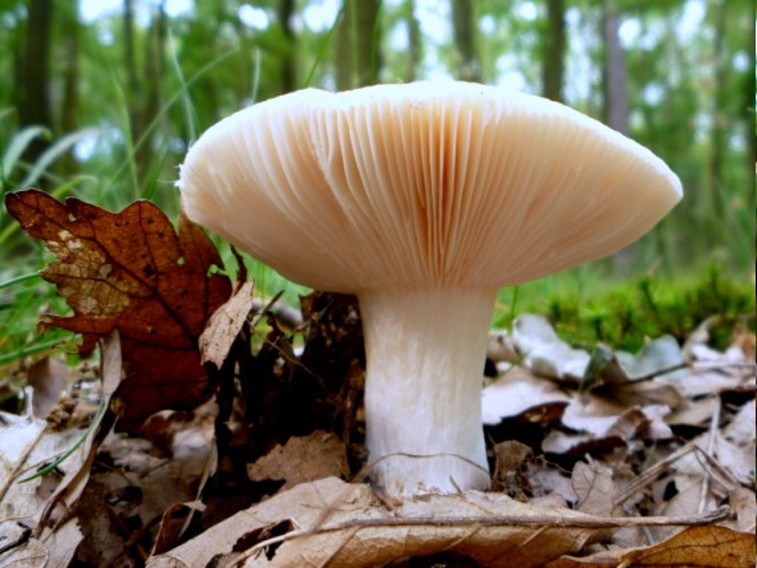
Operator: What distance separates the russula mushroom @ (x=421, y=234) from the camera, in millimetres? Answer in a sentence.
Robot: The russula mushroom @ (x=421, y=234) appears at a camera distance of 168 millimetres.
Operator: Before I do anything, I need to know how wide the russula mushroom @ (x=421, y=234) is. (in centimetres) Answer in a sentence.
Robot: To fit around the russula mushroom @ (x=421, y=234), the fingers should spread 8.7 centimetres.
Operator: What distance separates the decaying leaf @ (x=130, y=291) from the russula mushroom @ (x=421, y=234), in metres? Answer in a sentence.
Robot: Measured in 3D, the distance from the decaying leaf @ (x=130, y=291) to the russula mushroom @ (x=421, y=234) is 0.057 metres.
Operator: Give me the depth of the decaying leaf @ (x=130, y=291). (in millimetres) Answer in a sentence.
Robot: The distance from the camera to the decaying leaf @ (x=130, y=291) is 169 millimetres.
